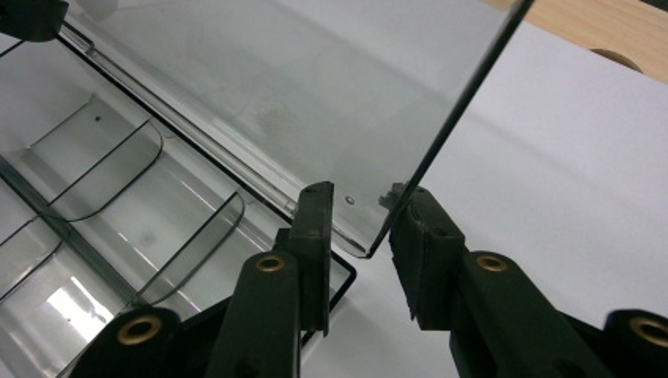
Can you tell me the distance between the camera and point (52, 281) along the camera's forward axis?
15.6cm

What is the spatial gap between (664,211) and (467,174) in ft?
0.316

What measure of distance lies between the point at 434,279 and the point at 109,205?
0.537 feet

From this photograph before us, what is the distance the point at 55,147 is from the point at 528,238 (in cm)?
24.8

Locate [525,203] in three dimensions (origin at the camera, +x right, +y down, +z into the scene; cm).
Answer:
(9.6, 0.8, 17.0)

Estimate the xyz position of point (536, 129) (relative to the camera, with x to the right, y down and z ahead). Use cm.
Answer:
(11.1, -3.2, 18.7)

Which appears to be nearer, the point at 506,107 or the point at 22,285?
the point at 22,285

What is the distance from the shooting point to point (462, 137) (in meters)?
0.185

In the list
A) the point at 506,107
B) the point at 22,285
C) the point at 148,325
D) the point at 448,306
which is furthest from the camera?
the point at 506,107

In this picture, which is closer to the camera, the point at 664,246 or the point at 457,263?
the point at 457,263

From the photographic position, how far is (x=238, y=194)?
6.72 inches

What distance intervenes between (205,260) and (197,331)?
0.102 metres

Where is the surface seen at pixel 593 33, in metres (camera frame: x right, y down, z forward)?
(0.186, -0.111, 0.243)

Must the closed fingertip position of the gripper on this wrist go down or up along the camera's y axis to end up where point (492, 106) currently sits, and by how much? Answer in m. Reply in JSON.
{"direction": "up", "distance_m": 0.053}

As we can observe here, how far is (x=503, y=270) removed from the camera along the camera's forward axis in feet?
0.225

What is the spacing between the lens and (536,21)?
0.813ft

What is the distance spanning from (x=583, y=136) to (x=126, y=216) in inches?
9.53

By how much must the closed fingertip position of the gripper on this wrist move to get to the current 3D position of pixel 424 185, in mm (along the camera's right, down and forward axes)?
(38, -8, 62)

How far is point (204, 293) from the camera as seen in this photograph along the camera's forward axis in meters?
0.153

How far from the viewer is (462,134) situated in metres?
0.186

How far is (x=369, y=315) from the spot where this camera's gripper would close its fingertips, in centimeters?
6.3

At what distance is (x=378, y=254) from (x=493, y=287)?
0.325 ft

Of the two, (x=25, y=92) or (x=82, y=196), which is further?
(x=25, y=92)

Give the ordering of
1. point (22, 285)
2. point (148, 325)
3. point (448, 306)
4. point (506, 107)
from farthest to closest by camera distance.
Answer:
point (506, 107)
point (22, 285)
point (448, 306)
point (148, 325)

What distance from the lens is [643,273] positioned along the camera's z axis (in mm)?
157

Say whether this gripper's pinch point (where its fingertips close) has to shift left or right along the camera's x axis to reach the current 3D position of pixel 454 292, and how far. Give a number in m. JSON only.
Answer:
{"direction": "right", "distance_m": 0.019}

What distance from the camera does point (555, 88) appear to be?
19.7cm
